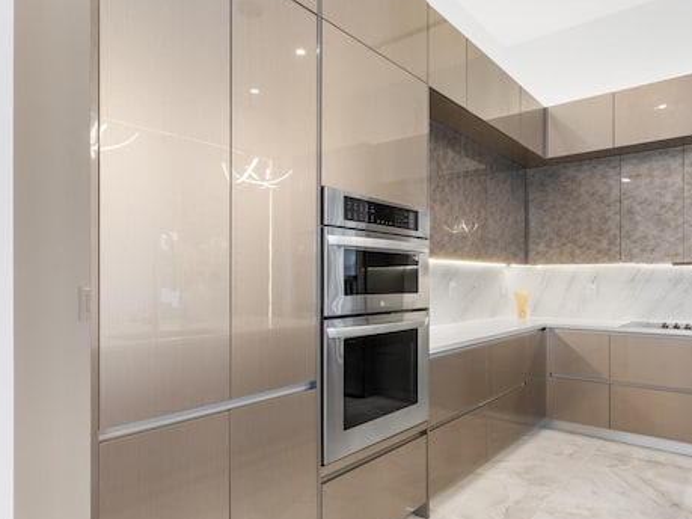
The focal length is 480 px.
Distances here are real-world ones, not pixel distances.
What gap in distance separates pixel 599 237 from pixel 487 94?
1.74 meters

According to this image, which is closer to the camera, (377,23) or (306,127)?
(306,127)

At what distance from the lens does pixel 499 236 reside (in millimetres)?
3971

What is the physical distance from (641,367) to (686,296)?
2.75 ft

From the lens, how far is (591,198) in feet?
13.1

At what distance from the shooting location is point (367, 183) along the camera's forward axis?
207 cm

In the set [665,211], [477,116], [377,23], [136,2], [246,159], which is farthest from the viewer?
[665,211]

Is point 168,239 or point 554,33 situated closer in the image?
point 168,239

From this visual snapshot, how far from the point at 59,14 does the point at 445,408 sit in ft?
7.48

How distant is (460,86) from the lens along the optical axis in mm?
2786

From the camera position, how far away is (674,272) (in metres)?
3.67

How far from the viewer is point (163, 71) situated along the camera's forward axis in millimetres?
1394

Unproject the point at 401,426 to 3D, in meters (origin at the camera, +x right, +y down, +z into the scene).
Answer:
(0.26, 0.78, 2.19)

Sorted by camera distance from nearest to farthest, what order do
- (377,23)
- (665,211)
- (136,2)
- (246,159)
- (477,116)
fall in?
(136,2) < (246,159) < (377,23) < (477,116) < (665,211)

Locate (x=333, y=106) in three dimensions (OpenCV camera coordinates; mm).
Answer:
(-41, -602, 1939)

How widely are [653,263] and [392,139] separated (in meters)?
2.76

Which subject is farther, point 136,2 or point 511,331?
point 511,331

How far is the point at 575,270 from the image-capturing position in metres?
4.18

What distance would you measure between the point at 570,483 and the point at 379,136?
7.55 ft

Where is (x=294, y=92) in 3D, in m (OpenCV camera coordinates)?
(-0.18, -0.59, 1.77)

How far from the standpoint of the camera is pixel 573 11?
3.79 meters

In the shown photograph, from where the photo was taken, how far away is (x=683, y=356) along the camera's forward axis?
10.2ft

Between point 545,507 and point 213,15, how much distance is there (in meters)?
2.68
